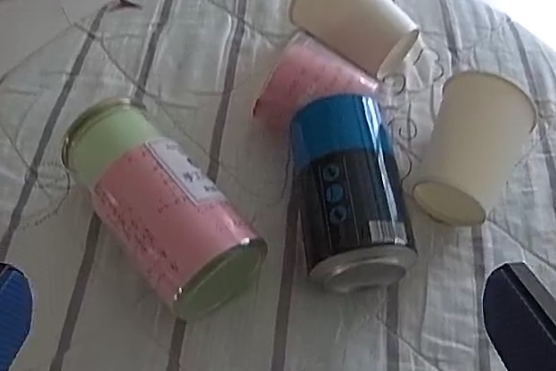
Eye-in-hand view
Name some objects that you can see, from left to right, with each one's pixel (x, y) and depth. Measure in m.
1. pink object: [172, 219], 0.292 m
2. pink and green can: [176, 226], 0.290 m
3. pink object: [306, 71], 0.368 m
4. blue and black can: [357, 233], 0.293 m
5. white paper cup: [484, 124], 0.338 m

